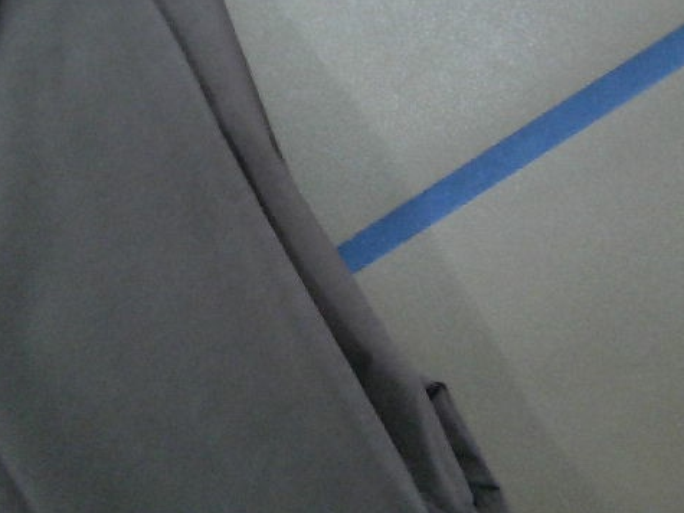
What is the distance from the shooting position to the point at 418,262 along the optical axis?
0.633ft

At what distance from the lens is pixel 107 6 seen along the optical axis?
22.9 centimetres

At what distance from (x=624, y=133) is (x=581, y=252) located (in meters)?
0.036

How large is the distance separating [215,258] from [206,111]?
4.6 centimetres

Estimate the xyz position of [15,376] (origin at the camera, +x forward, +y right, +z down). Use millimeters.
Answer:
(217, -102, 37)

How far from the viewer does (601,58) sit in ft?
0.614

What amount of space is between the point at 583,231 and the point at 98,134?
0.512 feet

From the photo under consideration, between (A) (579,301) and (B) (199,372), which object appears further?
(B) (199,372)

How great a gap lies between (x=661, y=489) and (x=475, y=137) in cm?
10.7

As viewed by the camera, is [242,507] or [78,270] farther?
[78,270]

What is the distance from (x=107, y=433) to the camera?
8.16 inches

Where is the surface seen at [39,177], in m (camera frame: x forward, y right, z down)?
(0.226, -0.100, -0.026)

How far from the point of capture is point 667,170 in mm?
178

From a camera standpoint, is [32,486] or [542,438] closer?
[542,438]

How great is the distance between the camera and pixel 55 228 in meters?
0.222

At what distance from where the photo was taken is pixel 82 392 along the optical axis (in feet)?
0.693

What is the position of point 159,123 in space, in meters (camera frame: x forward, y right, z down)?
(0.215, -0.058, -0.043)

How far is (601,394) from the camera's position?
174mm

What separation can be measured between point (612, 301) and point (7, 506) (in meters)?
0.190

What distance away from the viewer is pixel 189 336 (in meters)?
0.205

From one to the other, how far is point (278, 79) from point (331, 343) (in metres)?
0.087
